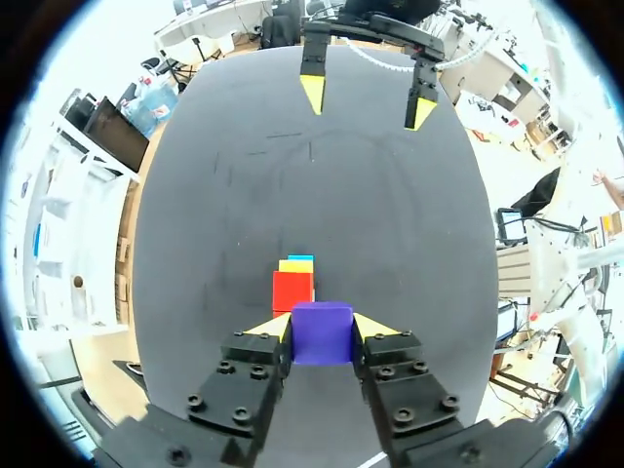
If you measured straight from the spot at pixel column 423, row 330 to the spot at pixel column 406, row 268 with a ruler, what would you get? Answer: Approximately 100 millimetres.
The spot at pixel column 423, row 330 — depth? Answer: About 256 millimetres.
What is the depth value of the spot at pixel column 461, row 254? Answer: I'd say 279 millimetres.
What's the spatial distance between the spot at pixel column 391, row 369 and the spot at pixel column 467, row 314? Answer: Around 305 millimetres, point to point.
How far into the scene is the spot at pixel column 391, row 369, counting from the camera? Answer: The spot at pixel column 391, row 369 sits about 59 millimetres away.
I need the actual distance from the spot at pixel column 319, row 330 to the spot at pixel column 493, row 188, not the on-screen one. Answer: The distance is about 1803 millimetres.
